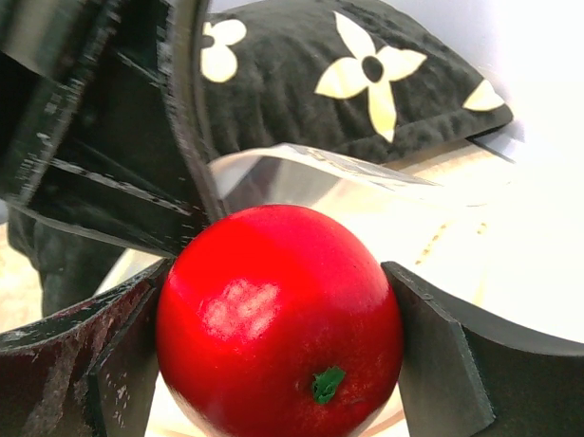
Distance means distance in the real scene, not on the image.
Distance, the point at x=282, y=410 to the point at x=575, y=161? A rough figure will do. Around 55 centimeters, point to point.
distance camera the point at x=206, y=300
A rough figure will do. 9 centimeters.
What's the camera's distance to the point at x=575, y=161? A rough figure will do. 47 centimeters.
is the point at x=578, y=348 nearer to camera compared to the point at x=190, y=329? Yes
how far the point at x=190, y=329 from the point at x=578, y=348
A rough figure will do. Straight line: 8 centimeters.
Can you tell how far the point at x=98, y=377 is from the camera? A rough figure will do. Close to 8 centimeters.
